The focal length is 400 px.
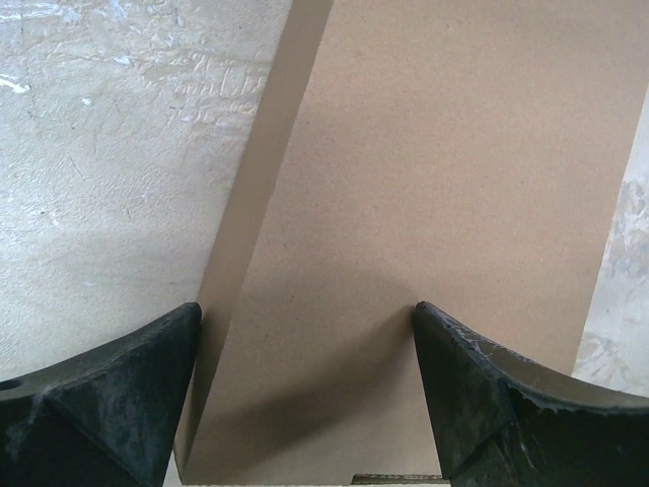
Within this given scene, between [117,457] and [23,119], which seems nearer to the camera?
[117,457]

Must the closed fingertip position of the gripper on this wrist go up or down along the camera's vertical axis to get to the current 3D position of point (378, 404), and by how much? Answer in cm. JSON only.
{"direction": "down", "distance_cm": 3.3}

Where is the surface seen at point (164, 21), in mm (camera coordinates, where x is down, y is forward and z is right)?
(-90, 157, -66)

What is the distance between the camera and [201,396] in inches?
4.92

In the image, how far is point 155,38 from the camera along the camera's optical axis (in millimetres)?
156

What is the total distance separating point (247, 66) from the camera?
0.569 ft

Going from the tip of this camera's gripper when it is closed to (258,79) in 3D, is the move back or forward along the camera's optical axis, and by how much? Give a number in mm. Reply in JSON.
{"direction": "forward", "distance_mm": 28}

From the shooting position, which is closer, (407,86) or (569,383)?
(569,383)

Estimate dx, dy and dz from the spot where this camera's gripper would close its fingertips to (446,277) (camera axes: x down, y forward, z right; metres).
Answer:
(-0.013, 0.005, 0.054)

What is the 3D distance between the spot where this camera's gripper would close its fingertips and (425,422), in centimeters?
6.4

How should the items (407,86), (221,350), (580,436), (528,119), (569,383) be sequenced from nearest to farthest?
(580,436) → (569,383) → (221,350) → (407,86) → (528,119)

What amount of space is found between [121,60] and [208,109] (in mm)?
36

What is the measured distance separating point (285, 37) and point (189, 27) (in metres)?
0.040

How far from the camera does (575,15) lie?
17.0 centimetres

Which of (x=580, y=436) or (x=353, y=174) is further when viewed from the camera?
(x=353, y=174)

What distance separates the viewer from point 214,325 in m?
0.135

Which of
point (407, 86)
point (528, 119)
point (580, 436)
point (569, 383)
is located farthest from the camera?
point (528, 119)

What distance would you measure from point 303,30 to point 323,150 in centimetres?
5.4

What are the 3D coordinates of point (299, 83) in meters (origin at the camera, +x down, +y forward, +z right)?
(-0.055, 0.131, -0.010)

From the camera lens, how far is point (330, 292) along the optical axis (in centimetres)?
13.3

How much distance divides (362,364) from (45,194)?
13.2 cm

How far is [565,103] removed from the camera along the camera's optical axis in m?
0.172

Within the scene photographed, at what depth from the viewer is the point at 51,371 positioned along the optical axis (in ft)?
0.269

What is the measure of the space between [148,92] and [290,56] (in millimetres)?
59

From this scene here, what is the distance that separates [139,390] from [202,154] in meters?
0.103

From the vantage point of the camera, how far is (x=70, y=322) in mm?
151

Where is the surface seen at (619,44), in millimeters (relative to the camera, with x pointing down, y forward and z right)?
(-95, 182, 135)
